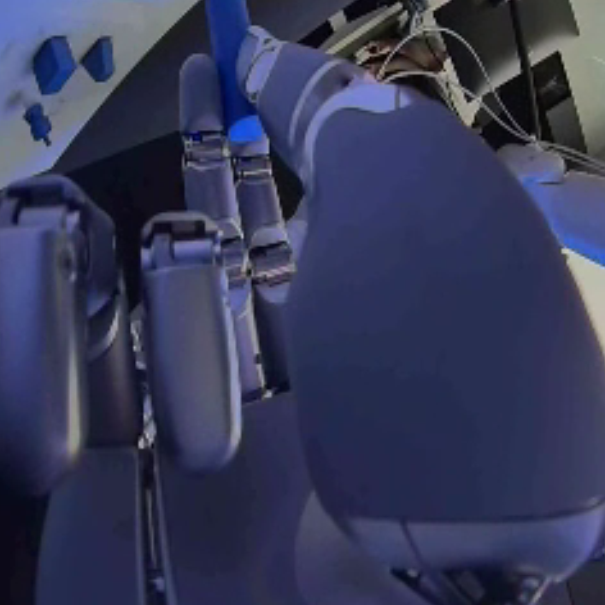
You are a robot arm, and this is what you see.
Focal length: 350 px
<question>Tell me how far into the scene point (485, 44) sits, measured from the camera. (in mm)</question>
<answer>1057 millimeters</answer>
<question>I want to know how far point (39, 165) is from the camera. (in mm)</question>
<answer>285 millimeters</answer>
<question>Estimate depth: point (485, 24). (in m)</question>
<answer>1.019 meters</answer>
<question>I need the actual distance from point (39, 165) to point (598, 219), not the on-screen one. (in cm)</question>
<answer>62.4 centimeters</answer>
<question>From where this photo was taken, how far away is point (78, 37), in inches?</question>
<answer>5.7 inches</answer>
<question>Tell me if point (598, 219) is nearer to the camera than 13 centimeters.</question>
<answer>no</answer>
